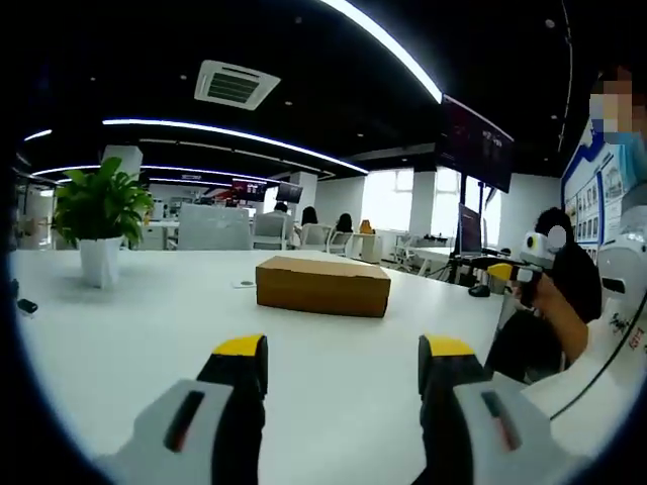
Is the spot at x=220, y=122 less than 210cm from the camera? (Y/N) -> N
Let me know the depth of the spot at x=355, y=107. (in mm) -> The camera is 2857mm from the spot at x=355, y=107.
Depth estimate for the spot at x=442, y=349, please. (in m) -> It's 0.087m away.
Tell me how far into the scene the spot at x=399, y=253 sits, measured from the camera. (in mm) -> Approximately 5018mm.
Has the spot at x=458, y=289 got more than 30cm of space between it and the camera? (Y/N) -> Y
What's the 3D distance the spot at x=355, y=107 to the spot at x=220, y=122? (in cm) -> The distance is about 239.6cm.
